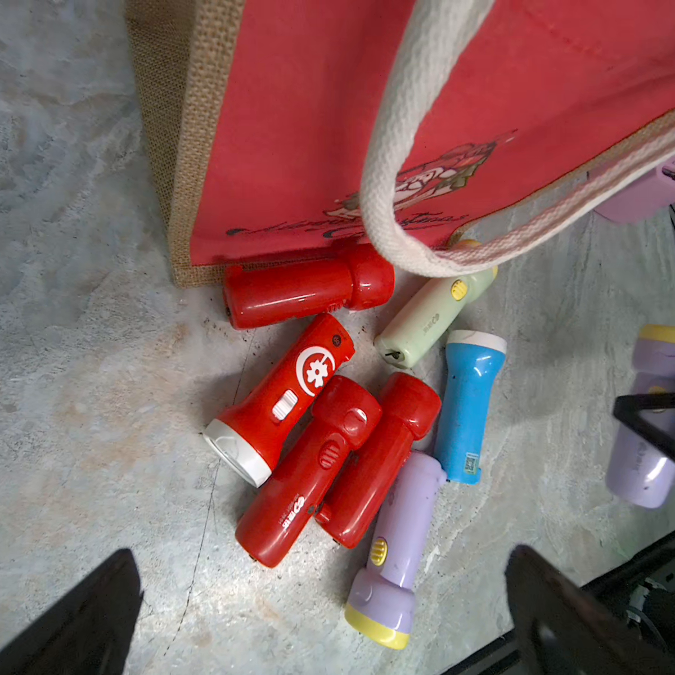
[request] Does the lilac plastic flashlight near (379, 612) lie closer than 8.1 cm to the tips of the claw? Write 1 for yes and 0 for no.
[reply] 0
